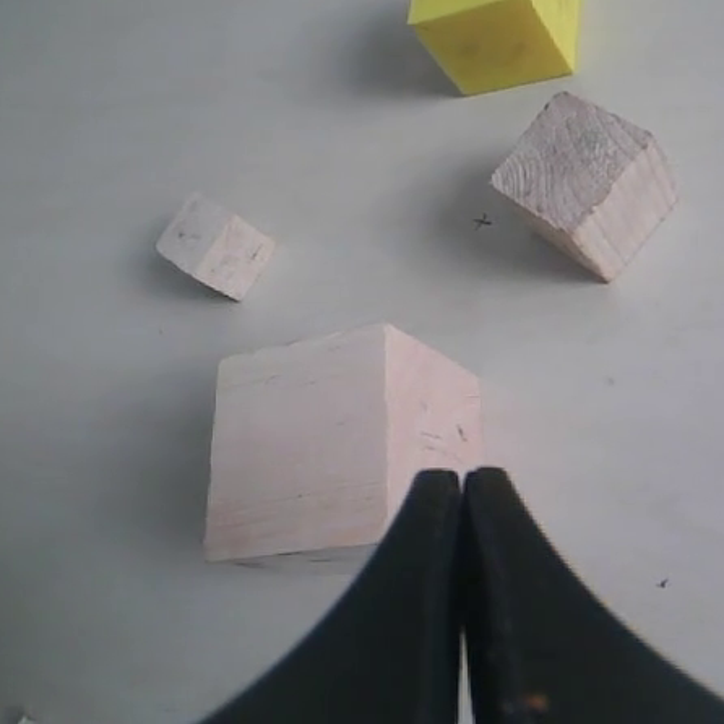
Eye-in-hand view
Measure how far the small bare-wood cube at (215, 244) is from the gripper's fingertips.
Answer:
My estimate: 32.9cm.
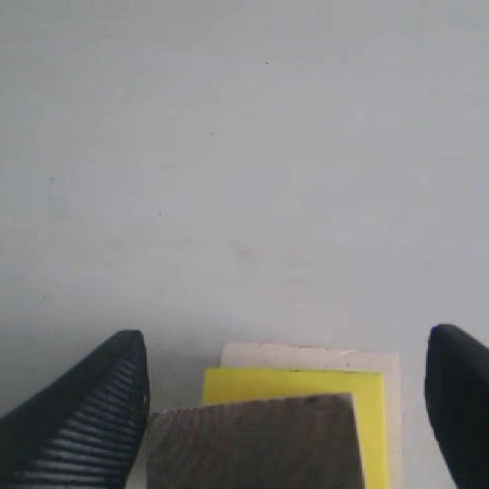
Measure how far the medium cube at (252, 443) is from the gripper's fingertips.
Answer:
My estimate: 1.9cm.
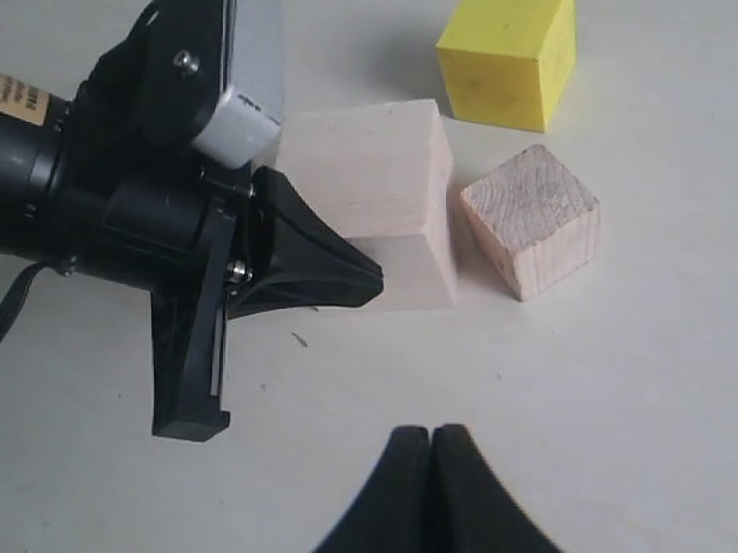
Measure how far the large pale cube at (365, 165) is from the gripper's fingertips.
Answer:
My estimate: 21.7cm.
